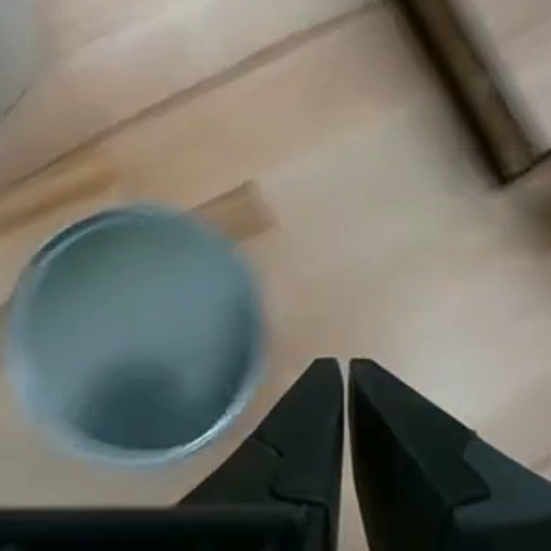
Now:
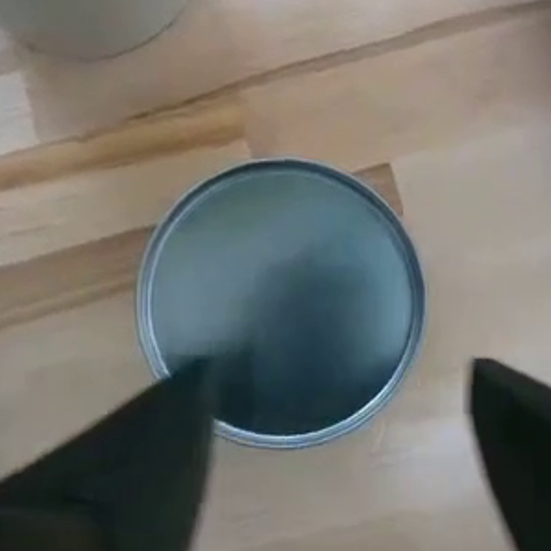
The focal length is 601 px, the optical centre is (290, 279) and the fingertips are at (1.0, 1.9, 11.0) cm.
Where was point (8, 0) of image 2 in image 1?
out of view
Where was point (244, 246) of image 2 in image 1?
[100, 295]
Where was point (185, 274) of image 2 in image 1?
[55, 332]
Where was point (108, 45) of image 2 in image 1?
out of view
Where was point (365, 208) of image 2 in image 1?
[193, 239]
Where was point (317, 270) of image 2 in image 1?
[168, 305]
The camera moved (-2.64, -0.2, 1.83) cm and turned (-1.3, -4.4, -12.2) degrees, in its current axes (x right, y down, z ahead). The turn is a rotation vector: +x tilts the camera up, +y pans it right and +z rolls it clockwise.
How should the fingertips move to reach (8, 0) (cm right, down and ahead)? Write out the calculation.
In image 1: out of view, so can't triangulate
Depth by eye ≈ 18.7 cm
Right of the camera ≈ -8.9 cm
Down from the camera ≈ -8.8 cm
From the fingertips = (right, down, depth) − fingertips = (-8.9, -8.8, 18.7) − (1.0, 1.9, 11.0) = (-9.9, -10.7, 7.7) cm
Would the fingertips close on that exact spot? no
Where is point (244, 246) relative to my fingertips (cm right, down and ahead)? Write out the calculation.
In image 1: (100, 295)
Lens distortion: small
Without the rotation = (100, 295) rotated by (1.3, 4.4, 12.2) degrees = (152, 246)
Disparity in x = 152 − 244 = -92 px
Pixels from centre = 152 − 290 = -138 px
Depth = (focal length × move right − pixels from centre × move ahead) / disparity = (601 × (-2.64) − (-138) × 1.83) / (-92) = (-1586.64 − (-252.54)) / (-92) = -1334.1 / (-92) = 14.5 cm
Right of the camera = (x − centre x) × depth / focal length = (244 − 290) × 14.5 / 601 = -1.1 cm
Down from the camera = (y − centre y) × depth / focal length = (246 − 279) × 14.5 / 601 = -0.8 cm
From the fingertips = (right, down, depth) − fingertips = (-1.1, -0.8, 14.5) − (1.0, 1.9, 11.0) = (-2.1, -2.7, 3.5) cm
Would the fingertips close on that exact spot? no
